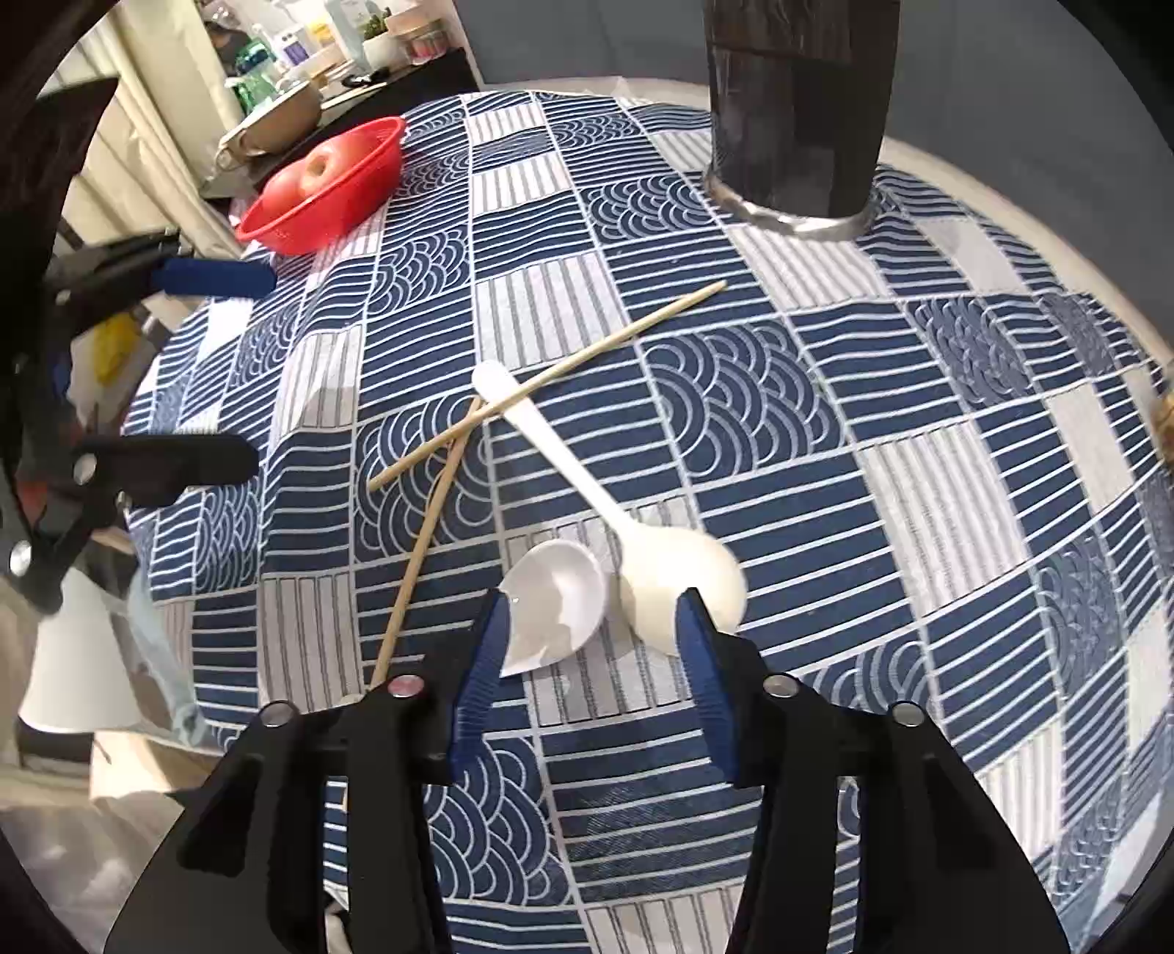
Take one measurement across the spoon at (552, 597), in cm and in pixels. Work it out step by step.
Actual size ≈ 4.1 cm
Edge pixels: (551, 540), (554, 662)
Size in pixels = √((554 - 551)² + (662 - 540)²) = 122 px
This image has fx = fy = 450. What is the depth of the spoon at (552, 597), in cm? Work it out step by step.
Depth = focal length · actual size / size in pixels = 450 · 4.1 / 122 = 15.1 cm
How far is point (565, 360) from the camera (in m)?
0.191
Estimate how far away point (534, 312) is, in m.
0.215
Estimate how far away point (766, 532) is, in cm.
15.5
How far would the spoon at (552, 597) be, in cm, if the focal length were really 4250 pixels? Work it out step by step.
Depth = focal length · actual size / size in pixels = 4250 · 4.1 / 122 = 142.8 cm
